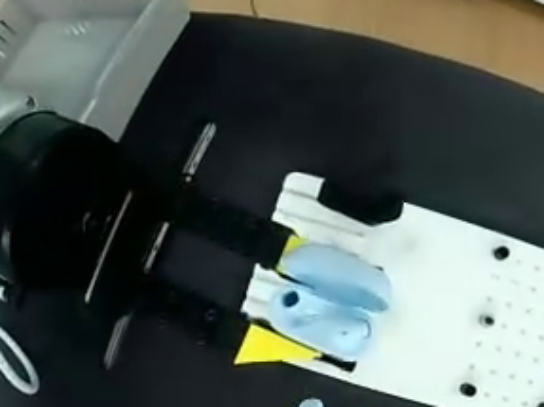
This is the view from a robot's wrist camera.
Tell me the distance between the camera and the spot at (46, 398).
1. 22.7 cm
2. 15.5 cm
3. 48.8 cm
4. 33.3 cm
4
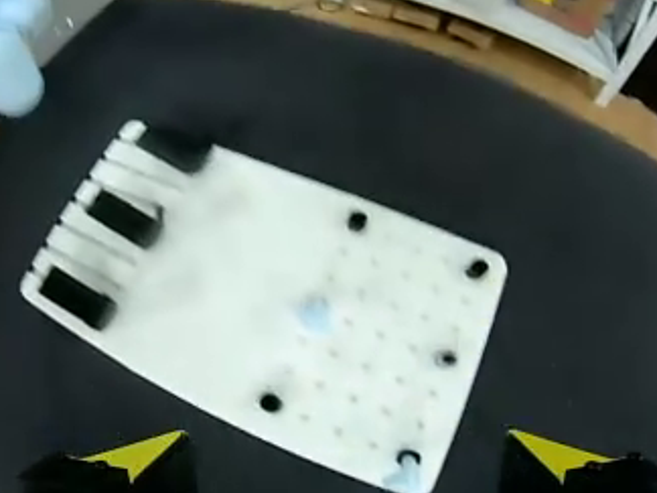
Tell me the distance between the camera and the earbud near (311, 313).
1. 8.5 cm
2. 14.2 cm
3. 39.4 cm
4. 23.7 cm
4
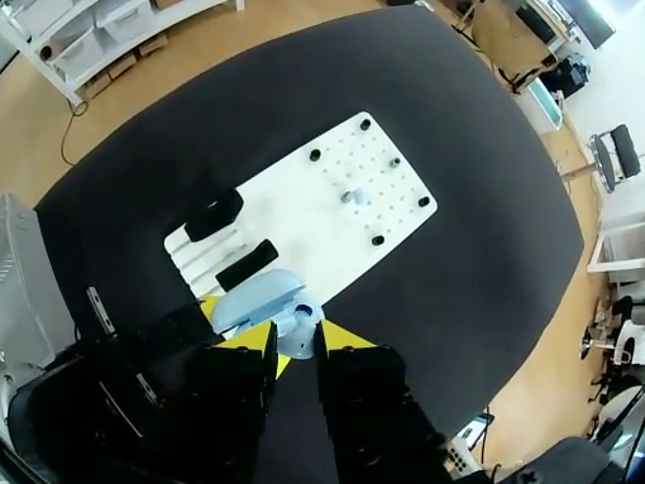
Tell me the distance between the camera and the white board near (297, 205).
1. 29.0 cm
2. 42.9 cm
1
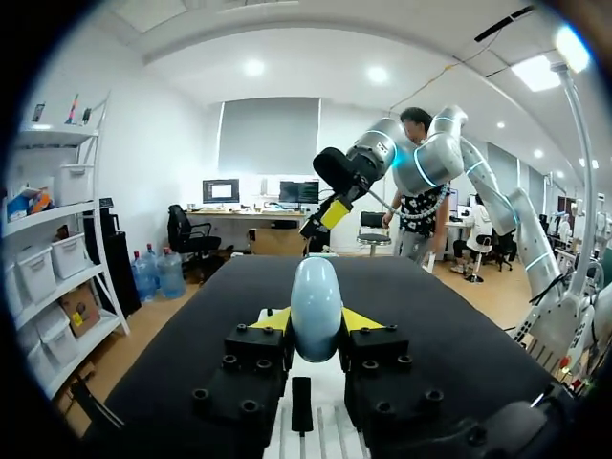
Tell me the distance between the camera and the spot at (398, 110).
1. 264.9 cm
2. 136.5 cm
1
